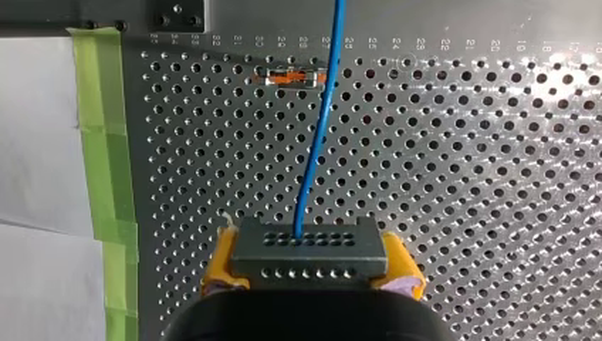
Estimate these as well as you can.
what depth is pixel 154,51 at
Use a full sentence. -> Along the camera's viewing axis, pixel 154,51 is 15.7 inches out.
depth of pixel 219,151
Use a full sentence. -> The estimated depth of pixel 219,151 from the camera is 16.5 inches.
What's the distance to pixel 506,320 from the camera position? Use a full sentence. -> The camera depth at pixel 506,320 is 16.3 inches.
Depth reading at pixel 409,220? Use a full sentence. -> Seen from the camera, pixel 409,220 lies at a depth of 15.9 inches.
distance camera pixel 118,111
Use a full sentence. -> Seen from the camera, pixel 118,111 lies at a depth of 16.6 inches.
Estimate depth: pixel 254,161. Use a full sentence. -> Judging by eye, pixel 254,161 is 16.2 inches from the camera.
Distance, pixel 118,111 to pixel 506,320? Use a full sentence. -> In the real scene, pixel 118,111 and pixel 506,320 are separated by 16.9 inches, point to point.
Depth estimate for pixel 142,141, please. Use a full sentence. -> From the viewpoint of this photo, pixel 142,141 is 16.7 inches away.
